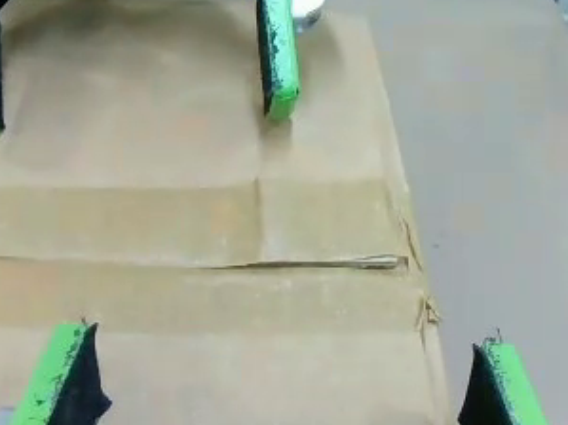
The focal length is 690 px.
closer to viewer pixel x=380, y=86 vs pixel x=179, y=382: pixel x=179, y=382
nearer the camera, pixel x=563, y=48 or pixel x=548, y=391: pixel x=548, y=391
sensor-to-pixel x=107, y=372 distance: 150 millimeters
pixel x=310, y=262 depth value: 183 millimeters
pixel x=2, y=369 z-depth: 146 millimeters
